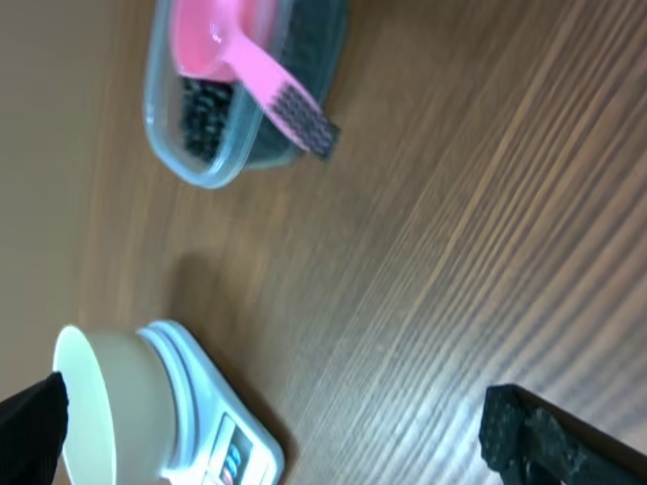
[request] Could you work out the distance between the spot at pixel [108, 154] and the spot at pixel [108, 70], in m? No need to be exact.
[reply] 0.11 metres
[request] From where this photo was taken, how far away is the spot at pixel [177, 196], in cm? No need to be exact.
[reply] 43 centimetres
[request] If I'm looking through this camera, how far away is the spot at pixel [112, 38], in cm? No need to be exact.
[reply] 52 centimetres
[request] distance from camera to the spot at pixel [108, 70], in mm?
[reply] 537 millimetres
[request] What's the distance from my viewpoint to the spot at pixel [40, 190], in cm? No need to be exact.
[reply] 56 centimetres
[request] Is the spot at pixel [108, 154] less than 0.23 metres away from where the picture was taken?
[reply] no
